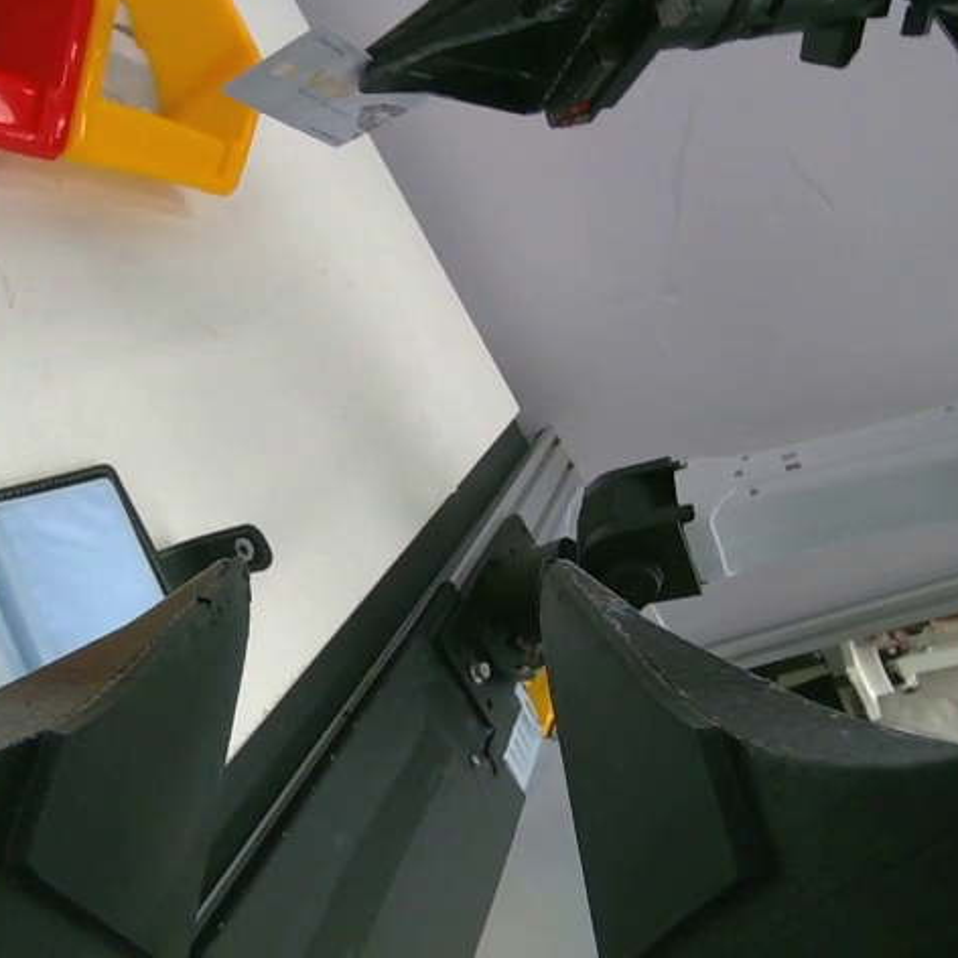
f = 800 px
How much lateral travel brings the tool tip in line with the thin credit card at column 303, row 86 (inches)?

left by 1.5

How far must I push the gripper forward so the fingertips line up with the thin credit card at column 303, row 86 (inches)?

9.8

